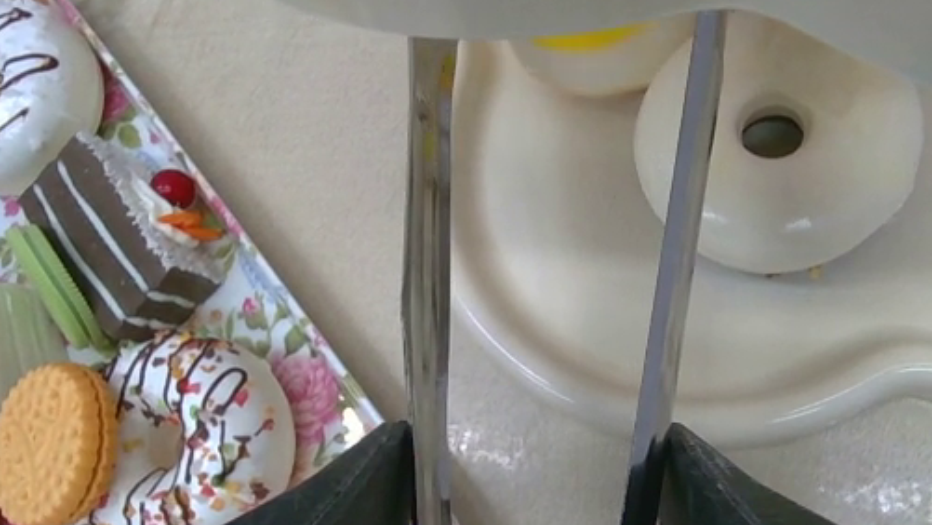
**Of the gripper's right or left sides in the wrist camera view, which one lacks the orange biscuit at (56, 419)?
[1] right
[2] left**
1

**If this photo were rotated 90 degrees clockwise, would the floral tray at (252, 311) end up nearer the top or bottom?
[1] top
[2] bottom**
1

